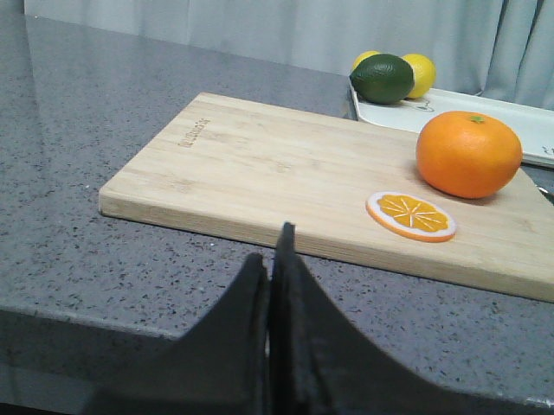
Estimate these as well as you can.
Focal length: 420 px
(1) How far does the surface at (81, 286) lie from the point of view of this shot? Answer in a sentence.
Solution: Its depth is about 206mm.
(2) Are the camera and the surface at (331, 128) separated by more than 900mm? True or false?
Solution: False
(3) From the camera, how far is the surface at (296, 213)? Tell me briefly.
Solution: Maybe 269mm.
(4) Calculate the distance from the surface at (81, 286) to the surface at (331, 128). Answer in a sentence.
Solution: It comes to 293mm.
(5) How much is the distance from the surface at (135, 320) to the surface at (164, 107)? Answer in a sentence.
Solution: It comes to 304mm.
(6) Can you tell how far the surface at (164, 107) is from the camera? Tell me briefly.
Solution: 454mm or so.
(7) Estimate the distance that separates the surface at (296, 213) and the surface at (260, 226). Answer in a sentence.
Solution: I get 28mm.
